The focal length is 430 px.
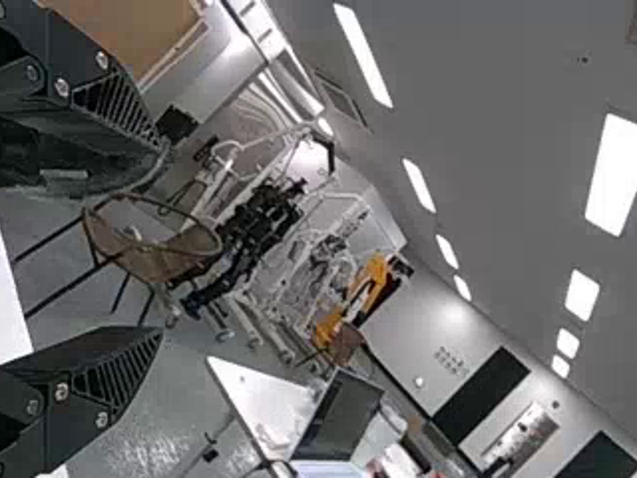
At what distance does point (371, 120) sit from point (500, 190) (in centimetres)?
191.6

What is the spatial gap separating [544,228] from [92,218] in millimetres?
3848

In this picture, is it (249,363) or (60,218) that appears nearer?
(60,218)

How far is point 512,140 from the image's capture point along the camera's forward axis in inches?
133.32

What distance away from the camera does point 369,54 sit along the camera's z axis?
13.174 ft

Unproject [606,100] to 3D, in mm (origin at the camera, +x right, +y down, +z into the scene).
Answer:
(1585, -765, 2405)

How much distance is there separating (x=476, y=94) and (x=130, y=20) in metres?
2.750

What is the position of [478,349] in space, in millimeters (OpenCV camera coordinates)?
(2586, 1790, 7057)

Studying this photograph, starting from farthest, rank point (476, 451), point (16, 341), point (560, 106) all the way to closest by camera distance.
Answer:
point (476, 451), point (560, 106), point (16, 341)

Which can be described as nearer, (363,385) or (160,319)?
(363,385)

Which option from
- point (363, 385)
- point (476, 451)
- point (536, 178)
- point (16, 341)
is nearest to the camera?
point (16, 341)

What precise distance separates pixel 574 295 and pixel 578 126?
9.031 feet

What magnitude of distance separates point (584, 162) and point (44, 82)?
11.248 ft

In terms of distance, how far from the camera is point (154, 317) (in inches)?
112.54

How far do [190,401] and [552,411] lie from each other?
691.2 centimetres

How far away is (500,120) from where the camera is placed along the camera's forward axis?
10.839 ft

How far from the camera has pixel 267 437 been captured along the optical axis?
971 millimetres

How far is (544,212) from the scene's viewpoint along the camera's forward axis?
388.5 centimetres

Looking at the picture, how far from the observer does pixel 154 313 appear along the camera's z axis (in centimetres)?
289.0

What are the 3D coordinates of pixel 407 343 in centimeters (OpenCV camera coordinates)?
(143.4, 170.2, 708.2)

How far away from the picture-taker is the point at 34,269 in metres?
2.213

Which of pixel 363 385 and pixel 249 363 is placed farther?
pixel 249 363

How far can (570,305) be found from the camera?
5181 millimetres
